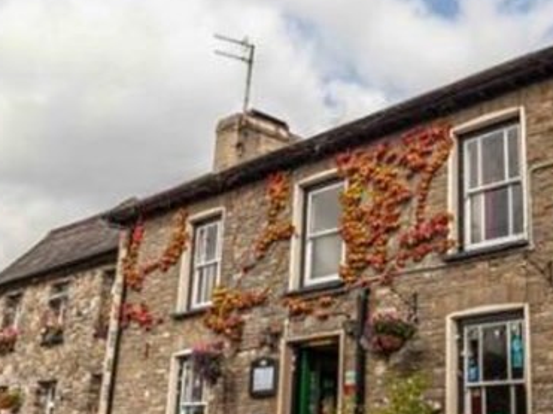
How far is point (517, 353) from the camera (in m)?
9.625
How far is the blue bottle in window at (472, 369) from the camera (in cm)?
999.2
